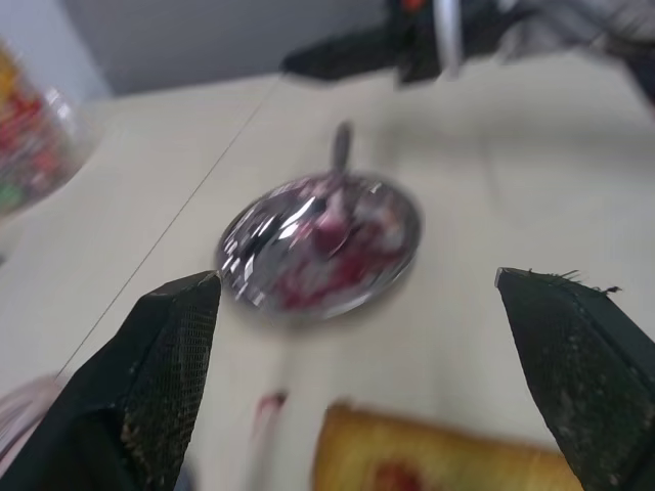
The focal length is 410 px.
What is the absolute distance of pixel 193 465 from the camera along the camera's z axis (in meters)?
0.203

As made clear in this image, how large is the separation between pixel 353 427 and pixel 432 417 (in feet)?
0.130

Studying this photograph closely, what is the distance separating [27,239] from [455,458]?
465 millimetres

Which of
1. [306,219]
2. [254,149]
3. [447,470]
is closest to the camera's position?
[447,470]

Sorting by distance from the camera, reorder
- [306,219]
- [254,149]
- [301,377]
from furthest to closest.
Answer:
[254,149]
[306,219]
[301,377]

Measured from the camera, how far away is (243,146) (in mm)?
470

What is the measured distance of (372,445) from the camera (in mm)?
170

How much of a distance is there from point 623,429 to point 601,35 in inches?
9.20

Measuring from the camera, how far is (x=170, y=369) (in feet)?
0.228

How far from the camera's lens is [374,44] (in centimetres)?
25.3

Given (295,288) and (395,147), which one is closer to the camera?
(295,288)

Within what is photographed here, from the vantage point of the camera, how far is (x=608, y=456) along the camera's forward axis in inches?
2.48

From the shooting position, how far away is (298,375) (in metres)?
0.227

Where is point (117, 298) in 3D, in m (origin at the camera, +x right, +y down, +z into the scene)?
(-0.164, 0.038, 0.321)

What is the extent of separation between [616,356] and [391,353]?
6.61 inches

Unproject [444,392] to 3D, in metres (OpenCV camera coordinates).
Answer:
(0.059, 0.070, 0.198)

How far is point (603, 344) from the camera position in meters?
0.063

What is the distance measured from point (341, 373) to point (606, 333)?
0.561 ft

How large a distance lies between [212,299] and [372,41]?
0.222 meters

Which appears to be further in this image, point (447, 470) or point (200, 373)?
point (447, 470)

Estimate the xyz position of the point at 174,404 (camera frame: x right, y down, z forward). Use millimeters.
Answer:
(-26, 27, 71)

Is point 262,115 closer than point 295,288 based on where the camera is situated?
No

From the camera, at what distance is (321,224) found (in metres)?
0.312
